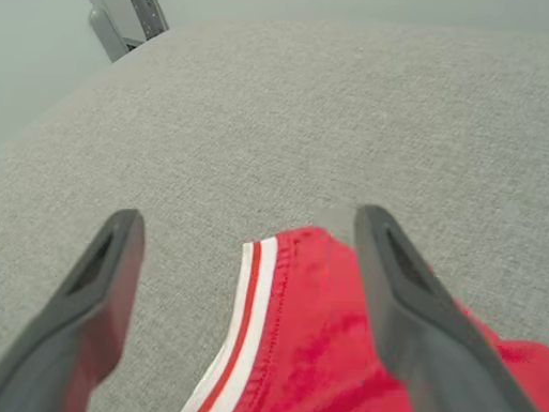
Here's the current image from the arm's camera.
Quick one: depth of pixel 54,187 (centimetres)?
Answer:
38.1 cm
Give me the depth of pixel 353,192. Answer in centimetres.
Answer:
28.9 cm
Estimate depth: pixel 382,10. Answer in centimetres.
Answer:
76.9 cm
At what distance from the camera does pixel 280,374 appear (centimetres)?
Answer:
20.7 cm
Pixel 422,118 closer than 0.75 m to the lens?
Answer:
yes
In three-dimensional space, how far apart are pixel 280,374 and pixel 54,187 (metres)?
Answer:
0.253 m
